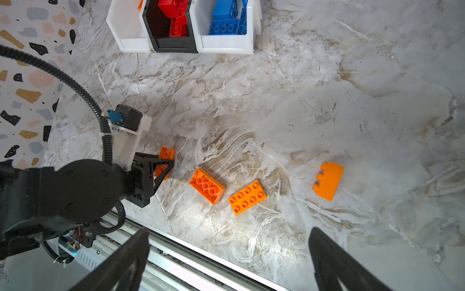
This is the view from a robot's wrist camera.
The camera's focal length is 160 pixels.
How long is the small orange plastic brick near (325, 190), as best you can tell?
47mm.
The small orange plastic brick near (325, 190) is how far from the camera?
225mm.
